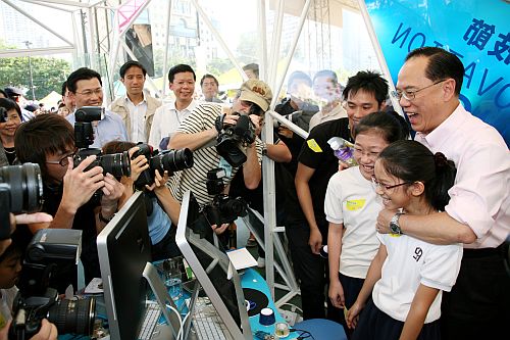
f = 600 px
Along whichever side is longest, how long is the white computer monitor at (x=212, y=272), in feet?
1.4 feet
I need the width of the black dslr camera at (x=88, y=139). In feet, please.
0.6 feet
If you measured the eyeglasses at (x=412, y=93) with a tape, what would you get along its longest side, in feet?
0.6 feet
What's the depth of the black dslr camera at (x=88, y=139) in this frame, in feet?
6.5 feet
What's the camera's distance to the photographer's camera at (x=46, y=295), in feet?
4.9 feet
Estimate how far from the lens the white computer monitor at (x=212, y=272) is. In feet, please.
5.1 feet
